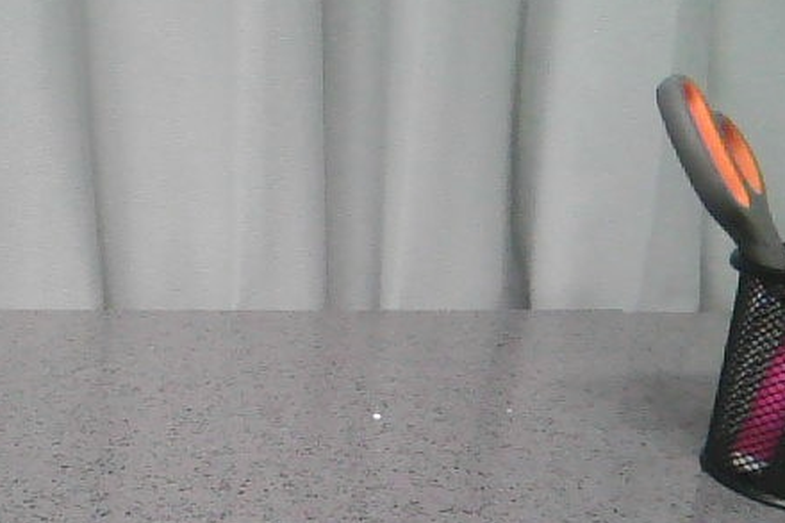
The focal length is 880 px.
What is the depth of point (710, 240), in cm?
67.9
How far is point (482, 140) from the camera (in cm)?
60.8
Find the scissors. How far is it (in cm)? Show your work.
Pixel: (714, 150)
Endpoints: (676, 76), (771, 266)
Span in the image = √((771 − 676)² + (266 − 76)²) = 212 px
Real span ≈ 9.0 cm
Depth = focal length × real span / span in the image = 880 × 9.0 / 212 = 37.4 cm
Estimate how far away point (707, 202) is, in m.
0.361
